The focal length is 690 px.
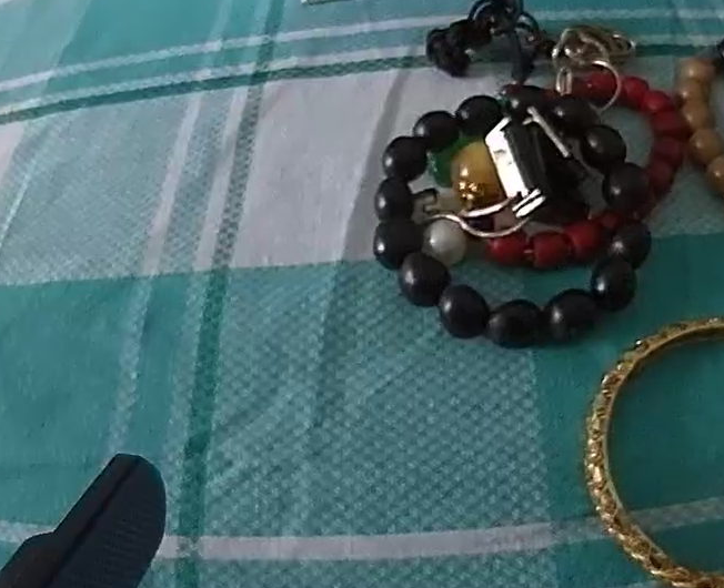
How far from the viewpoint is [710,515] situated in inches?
5.09

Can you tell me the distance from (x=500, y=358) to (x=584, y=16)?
0.14m

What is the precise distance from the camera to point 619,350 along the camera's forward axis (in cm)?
15.4

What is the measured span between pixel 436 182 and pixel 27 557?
0.459 feet

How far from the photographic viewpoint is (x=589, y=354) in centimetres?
15.4

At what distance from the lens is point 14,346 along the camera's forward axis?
0.583ft

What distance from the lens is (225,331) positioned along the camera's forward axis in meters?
0.17

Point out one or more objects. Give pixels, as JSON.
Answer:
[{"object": "black bead bracelet", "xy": [505, 221]}, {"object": "gold bangle", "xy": [722, 467]}]

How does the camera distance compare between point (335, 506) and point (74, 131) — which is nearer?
point (335, 506)

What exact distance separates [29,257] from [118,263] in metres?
0.03

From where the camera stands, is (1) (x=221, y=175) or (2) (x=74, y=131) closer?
(1) (x=221, y=175)

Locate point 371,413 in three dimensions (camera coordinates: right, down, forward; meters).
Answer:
(0.002, 0.027, 0.155)

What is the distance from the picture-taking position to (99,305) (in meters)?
0.18

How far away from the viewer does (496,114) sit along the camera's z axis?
0.18 meters

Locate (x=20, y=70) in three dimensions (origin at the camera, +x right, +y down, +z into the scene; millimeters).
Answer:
(-146, -91, 252)

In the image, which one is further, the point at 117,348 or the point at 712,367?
the point at 117,348

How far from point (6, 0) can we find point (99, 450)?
255 millimetres

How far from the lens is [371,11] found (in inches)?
9.29
